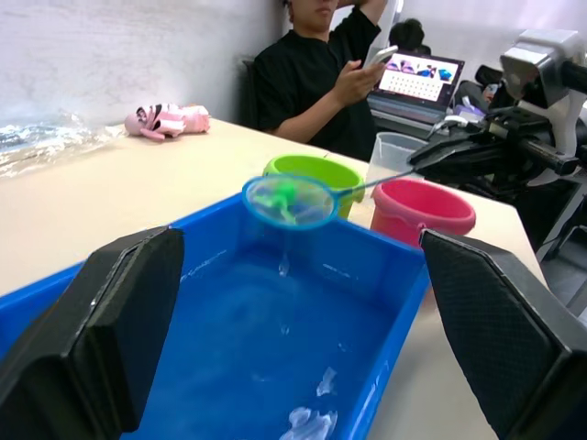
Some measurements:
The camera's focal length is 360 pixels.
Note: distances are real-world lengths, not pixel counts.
The straight-line distance between the spot at pixel (305, 129) and the spot at pixel (142, 266) is 102.4 centimetres.
The distance of the spot at pixel (321, 418) from the spot at pixel (202, 268) is about 18.0 centimetres.
The distance from the camera to the spot at pixel (16, 190) is 47.3 centimetres.
The Euclidean distance from the spot at pixel (359, 16) to the spot at pixel (16, 190) measures 105.0 centimetres.
The distance from the camera to the spot at pixel (359, 16) minus the distance to the spot at pixel (142, 266) comes out to 104.4 centimetres.
The depth of the spot at pixel (35, 288) is 22.3 centimetres.
With the spot at pixel (321, 418) set to zero depth, the spot at pixel (305, 129) sits at 81.5 centimetres.
